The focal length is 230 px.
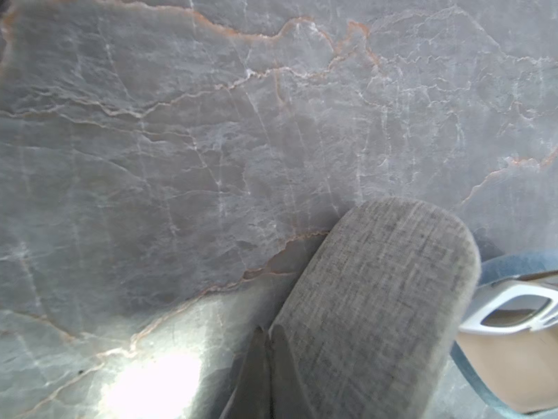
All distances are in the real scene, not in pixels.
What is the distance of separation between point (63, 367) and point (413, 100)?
0.690ft

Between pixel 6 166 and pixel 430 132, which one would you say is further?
pixel 430 132

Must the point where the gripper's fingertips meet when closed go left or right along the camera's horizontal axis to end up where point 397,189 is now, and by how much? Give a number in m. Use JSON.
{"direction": "right", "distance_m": 0.079}

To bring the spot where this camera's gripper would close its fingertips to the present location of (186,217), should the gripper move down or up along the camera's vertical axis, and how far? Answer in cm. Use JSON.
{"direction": "up", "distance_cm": 4.6}

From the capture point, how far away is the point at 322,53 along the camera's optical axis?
11.7 centimetres

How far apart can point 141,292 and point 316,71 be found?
0.125 metres

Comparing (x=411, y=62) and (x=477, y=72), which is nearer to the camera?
(x=411, y=62)

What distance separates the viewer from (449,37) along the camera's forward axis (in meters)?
0.153

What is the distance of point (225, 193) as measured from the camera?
10.5 centimetres

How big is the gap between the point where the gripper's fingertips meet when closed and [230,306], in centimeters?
2.4

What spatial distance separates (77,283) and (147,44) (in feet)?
0.294

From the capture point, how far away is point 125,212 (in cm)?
8.8

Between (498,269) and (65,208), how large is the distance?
21.0 centimetres

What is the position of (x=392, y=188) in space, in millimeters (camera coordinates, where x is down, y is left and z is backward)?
(-12, -67, -147)

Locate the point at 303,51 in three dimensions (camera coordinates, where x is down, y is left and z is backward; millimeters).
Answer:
(-71, -11, -113)

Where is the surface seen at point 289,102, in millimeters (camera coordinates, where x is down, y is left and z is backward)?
(-48, -5, -113)

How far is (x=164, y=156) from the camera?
3.63 inches

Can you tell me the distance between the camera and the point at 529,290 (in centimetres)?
14.7

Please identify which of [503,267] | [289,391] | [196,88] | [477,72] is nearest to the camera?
[289,391]

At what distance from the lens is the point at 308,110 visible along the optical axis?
0.386ft

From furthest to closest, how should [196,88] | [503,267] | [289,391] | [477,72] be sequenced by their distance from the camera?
[477,72] → [503,267] → [196,88] → [289,391]

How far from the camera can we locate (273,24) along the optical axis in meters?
0.105

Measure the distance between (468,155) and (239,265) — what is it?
0.174m

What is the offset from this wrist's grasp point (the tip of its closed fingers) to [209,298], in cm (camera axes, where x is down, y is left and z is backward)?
(-1.1, 2.5, -1.1)

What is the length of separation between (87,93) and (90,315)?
0.079 metres

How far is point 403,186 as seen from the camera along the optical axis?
5.94 inches

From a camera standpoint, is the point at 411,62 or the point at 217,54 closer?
the point at 217,54
